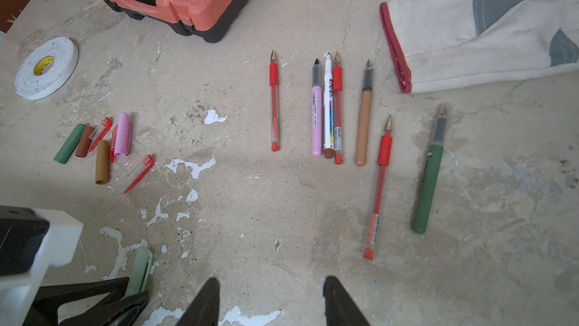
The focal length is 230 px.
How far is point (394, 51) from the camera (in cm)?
27.1
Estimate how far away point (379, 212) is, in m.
0.219
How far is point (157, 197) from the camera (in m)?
0.277
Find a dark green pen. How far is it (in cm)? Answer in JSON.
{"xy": [435, 149], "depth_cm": 21.8}
